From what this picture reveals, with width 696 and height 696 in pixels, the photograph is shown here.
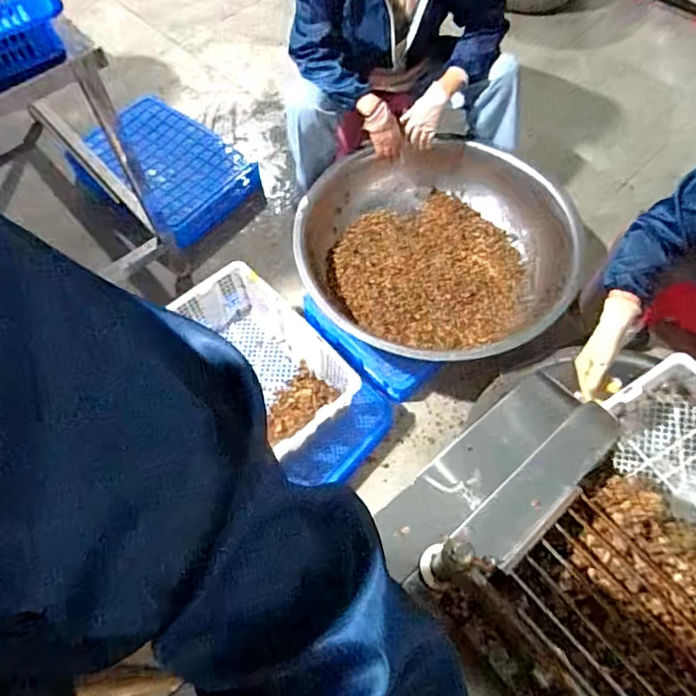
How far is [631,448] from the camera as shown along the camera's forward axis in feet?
3.623

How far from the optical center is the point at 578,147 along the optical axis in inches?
75.41

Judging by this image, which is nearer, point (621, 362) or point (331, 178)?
point (621, 362)

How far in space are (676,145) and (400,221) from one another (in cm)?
115.0

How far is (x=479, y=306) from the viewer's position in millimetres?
1438

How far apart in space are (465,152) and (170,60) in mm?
1361

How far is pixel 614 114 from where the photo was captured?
2040mm

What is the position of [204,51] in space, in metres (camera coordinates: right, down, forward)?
(-0.574, -1.188, 2.107)

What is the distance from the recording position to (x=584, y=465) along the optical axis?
611mm

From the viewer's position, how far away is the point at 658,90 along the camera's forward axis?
2.070 metres

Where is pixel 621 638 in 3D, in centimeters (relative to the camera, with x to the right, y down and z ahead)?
(28.0, 29.8, 53.9)

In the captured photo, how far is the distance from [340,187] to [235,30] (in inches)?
54.61

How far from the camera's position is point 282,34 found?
7.688 feet

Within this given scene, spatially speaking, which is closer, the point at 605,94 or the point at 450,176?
the point at 450,176

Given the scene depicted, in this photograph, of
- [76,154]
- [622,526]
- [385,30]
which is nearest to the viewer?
[622,526]

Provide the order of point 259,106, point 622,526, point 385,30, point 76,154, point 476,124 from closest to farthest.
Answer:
point 622,526 < point 385,30 < point 476,124 < point 76,154 < point 259,106

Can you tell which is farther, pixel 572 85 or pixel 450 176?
pixel 572 85

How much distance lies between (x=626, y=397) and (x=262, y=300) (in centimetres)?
89.2

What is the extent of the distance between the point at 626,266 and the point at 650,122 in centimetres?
136.4

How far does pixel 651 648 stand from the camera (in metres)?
0.538

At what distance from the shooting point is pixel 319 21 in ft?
4.276

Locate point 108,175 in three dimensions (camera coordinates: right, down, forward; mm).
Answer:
(-832, -599, 1823)

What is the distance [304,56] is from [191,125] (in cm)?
69.1
